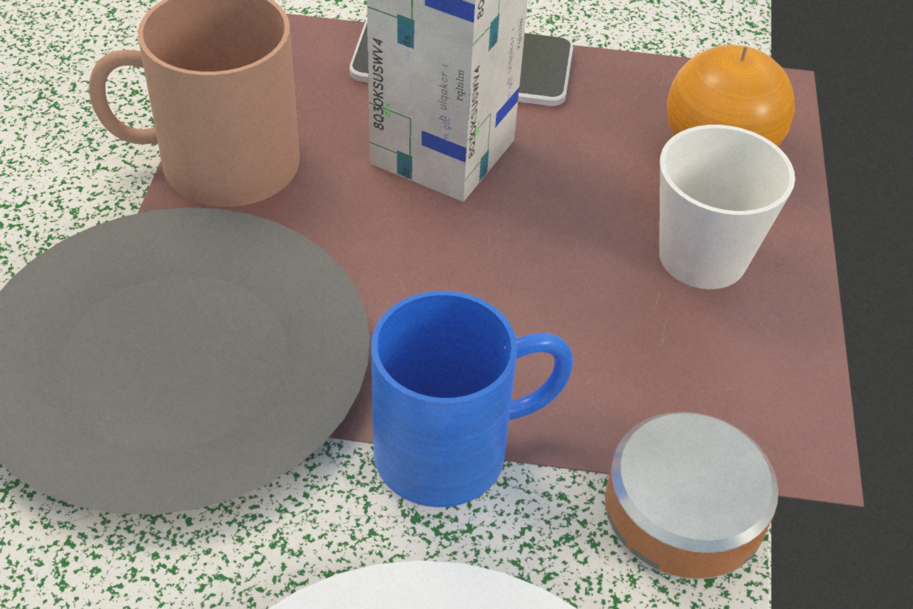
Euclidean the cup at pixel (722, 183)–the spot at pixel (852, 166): 64 inches.
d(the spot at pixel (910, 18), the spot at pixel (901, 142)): 17 inches.
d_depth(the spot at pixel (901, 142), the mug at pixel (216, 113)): 62 inches.
